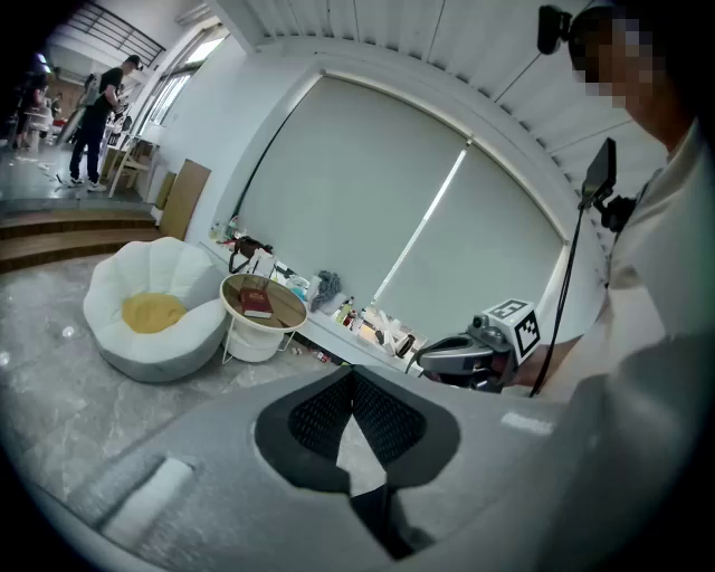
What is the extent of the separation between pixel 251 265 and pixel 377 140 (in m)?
1.71

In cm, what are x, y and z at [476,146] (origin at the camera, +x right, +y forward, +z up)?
(125.5, 126.9, 143.5)

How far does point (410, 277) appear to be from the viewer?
1.55 meters

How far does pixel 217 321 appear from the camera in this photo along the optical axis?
0.81 m

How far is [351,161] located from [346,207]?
0.47m

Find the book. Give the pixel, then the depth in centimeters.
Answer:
(257, 302), 91.0 centimeters

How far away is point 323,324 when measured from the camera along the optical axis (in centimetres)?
153.1

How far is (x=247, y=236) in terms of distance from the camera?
5.137 feet

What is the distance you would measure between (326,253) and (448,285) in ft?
4.01

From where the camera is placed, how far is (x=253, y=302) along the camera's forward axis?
2.904 ft

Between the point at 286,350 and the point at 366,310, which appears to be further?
the point at 366,310

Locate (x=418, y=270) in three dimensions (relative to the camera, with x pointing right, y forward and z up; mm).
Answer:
(576, 1538, 113)

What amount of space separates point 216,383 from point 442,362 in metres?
1.21

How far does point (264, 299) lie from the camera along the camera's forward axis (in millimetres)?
971

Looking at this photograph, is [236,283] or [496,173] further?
[496,173]

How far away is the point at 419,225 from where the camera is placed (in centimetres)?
145.9

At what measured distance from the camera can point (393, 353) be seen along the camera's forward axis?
1569mm
